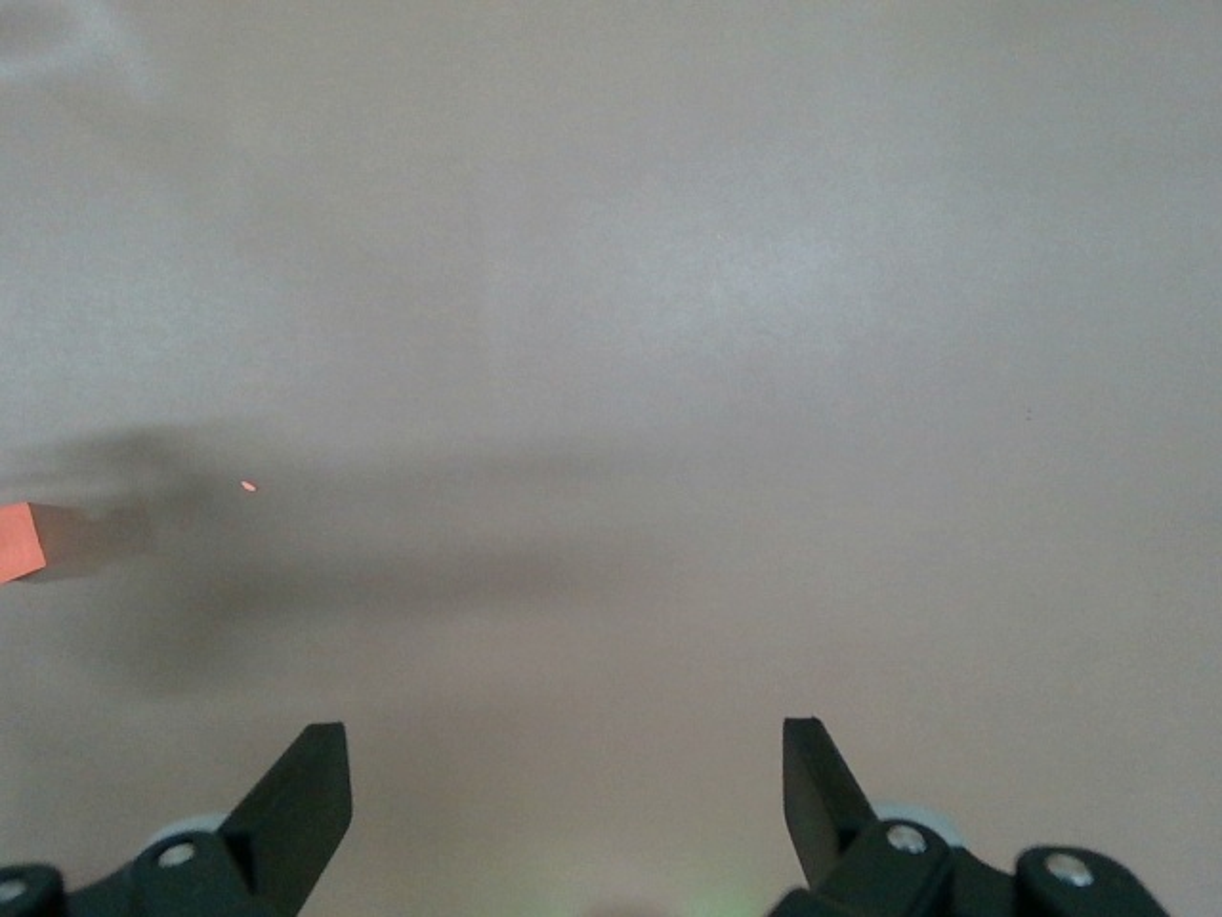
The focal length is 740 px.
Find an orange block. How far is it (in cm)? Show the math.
Location: (23, 558)
Edges: (22, 503), (22, 575)
Apparent size = 575 - 503 = 72 px
Real size ≈ 6.9 cm
Depth = focal length · real size / apparent size = 740 · 6.9 / 72 = 70.9 cm
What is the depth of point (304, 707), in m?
0.707
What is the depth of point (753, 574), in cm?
67.0
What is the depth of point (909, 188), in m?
0.612
